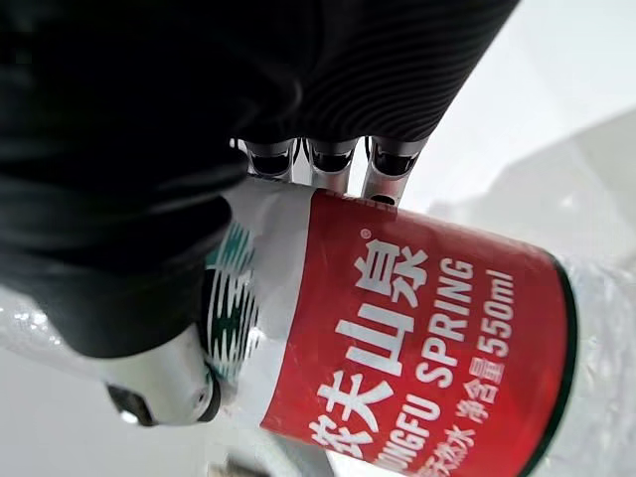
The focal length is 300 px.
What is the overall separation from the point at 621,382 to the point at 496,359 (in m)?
0.03

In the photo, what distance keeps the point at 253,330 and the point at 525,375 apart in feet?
0.22

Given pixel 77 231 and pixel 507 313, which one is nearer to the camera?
pixel 77 231

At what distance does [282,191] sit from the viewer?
0.306ft

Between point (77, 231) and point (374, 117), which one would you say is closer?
point (77, 231)

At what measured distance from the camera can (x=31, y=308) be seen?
0.09 metres

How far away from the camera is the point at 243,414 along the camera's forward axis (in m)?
0.09

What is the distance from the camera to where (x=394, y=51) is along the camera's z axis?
5.0cm

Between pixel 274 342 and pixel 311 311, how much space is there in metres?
0.01

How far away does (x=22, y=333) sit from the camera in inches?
3.63

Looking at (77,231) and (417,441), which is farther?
(417,441)

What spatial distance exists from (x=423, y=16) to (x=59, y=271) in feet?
0.22

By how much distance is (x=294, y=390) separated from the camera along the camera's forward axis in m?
0.08

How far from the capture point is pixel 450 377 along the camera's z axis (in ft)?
0.25

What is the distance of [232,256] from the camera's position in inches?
3.26

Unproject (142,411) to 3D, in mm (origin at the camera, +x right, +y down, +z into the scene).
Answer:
(-39, 38, 71)

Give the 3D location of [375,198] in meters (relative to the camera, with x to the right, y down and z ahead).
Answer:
(0.031, -0.024, 0.139)

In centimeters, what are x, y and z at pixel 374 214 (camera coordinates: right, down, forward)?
(2.0, -1.1, 9.0)

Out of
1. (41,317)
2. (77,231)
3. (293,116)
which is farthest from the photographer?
(41,317)

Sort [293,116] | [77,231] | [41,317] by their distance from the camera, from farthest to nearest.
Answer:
[41,317] > [293,116] > [77,231]

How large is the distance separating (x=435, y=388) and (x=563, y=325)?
36 millimetres

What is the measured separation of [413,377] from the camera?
76 millimetres

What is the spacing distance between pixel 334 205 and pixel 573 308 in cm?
6.9
